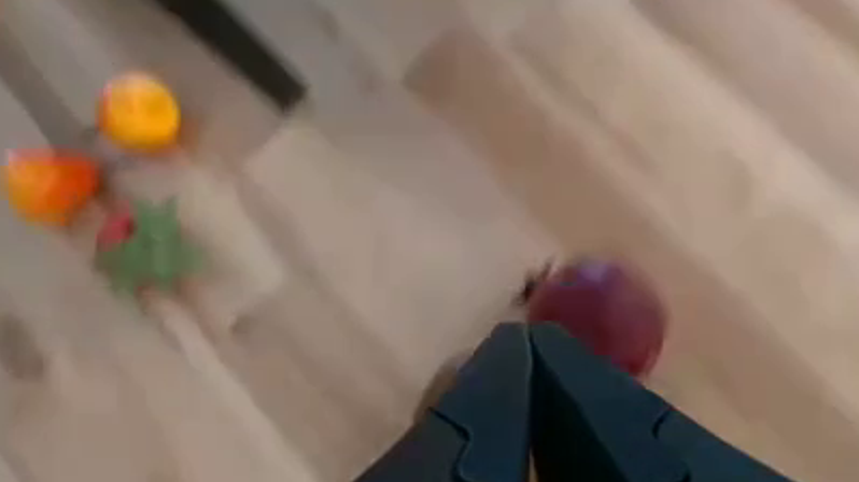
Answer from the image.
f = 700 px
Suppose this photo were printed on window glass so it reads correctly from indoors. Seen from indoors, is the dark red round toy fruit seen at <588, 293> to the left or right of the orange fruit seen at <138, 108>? right
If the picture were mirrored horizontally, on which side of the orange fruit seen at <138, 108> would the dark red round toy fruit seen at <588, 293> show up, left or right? left
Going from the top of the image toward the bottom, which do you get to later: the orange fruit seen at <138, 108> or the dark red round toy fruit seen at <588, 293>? the dark red round toy fruit
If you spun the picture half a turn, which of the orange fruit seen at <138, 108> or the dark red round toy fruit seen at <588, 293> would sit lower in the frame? the orange fruit
